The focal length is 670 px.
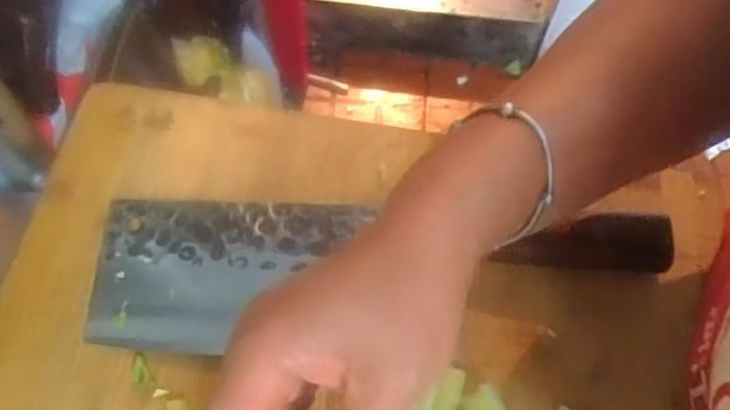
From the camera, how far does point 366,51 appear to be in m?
1.396

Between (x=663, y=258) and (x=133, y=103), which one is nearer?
(x=663, y=258)

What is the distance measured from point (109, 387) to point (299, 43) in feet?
3.663

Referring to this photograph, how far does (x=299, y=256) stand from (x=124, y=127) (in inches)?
5.51

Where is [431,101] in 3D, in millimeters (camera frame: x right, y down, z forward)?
(140, -217, 1396)

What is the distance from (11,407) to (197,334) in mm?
96

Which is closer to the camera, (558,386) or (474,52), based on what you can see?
(558,386)

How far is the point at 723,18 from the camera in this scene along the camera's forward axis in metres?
0.291

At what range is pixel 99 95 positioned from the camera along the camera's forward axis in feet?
1.350

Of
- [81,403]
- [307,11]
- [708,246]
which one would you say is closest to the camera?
[81,403]

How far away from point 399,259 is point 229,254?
159mm

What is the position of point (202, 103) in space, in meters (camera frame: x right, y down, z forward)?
(-0.102, -0.063, 0.416)

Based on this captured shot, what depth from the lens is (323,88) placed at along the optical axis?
1379 millimetres

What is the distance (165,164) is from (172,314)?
0.314 ft

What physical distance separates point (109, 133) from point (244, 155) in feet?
0.276

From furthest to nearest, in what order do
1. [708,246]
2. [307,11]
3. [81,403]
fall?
[307,11]
[708,246]
[81,403]

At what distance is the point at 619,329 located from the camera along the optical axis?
360mm

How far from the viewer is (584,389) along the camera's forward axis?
1.138ft

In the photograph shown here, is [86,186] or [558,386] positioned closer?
[558,386]

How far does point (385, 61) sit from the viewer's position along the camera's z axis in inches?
55.48

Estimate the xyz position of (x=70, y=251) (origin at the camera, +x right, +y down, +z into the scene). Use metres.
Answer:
(-0.164, 0.026, 0.371)

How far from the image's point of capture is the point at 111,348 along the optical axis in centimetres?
34.6

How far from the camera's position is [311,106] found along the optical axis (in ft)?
4.572
